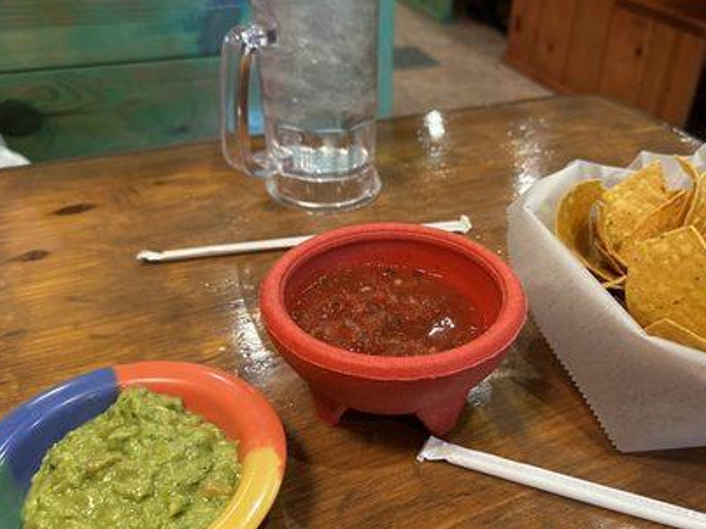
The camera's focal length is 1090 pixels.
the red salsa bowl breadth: 11.6 cm.
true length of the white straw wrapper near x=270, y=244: 20.6 cm.
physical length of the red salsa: 8.9 cm.
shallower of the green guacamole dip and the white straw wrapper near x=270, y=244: The green guacamole dip.
